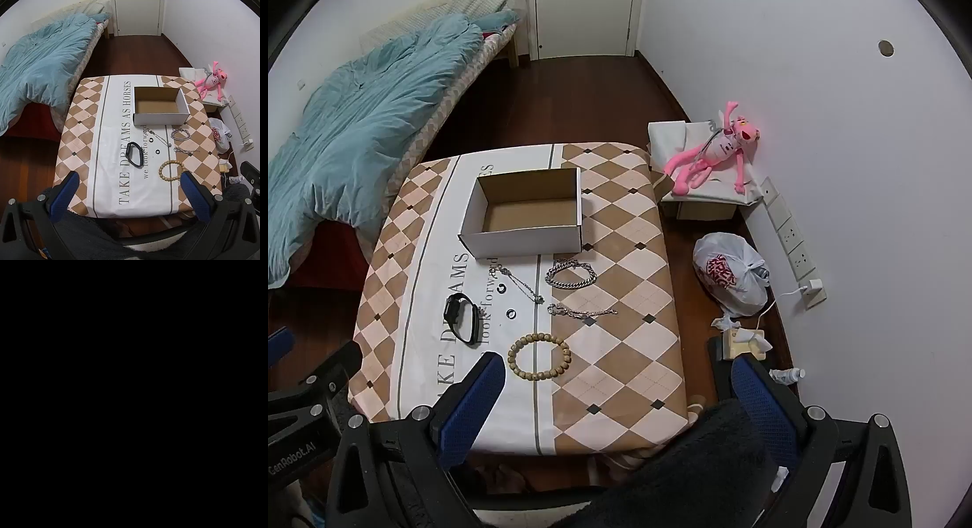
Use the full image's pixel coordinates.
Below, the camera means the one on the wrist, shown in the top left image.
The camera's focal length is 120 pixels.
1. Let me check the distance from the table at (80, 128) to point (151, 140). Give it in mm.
I get 255 millimeters.
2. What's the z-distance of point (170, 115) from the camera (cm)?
The depth is 36.8 centimeters.
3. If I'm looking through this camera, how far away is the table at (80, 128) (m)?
I'd say 0.422 meters.
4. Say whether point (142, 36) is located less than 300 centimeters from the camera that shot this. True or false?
true
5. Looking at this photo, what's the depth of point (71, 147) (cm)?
38.9 centimeters from the camera.
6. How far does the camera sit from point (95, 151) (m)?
About 0.380 meters.
